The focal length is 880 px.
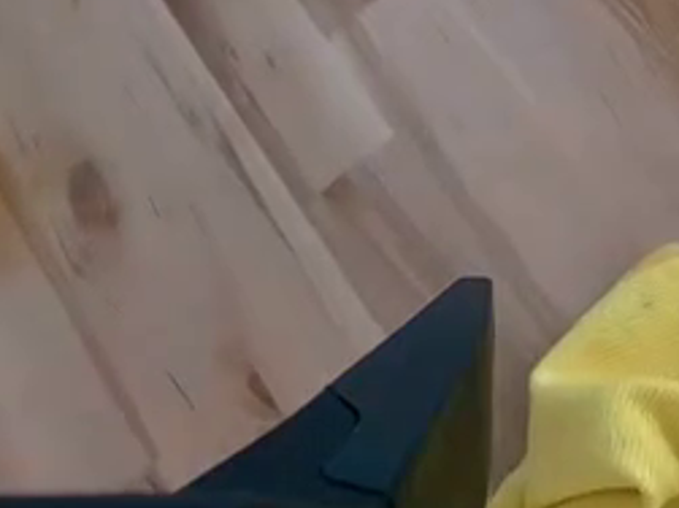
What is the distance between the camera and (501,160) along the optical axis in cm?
30.6

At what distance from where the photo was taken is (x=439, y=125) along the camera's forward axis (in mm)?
317

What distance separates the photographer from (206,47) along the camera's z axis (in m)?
0.36

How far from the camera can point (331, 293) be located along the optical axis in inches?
12.68

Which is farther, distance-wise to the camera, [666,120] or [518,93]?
[518,93]

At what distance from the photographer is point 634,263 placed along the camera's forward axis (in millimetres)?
282

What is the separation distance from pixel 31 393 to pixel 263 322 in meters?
0.09

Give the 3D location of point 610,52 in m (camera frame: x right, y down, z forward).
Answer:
(0.095, -0.071, 0.297)

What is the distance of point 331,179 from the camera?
0.33 m

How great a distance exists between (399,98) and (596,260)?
95 millimetres

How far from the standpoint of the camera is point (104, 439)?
34.5cm

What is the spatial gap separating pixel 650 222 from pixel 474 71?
85 mm

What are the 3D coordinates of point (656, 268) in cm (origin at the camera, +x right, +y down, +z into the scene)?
(10.0, 0.5, 26.7)

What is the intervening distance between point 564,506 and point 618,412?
3.3cm

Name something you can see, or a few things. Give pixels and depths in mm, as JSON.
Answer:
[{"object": "yellow towel", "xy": [647, 312], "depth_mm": 261}]

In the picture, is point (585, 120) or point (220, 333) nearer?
point (585, 120)

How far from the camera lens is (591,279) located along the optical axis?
287mm

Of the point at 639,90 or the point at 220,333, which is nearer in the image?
the point at 639,90
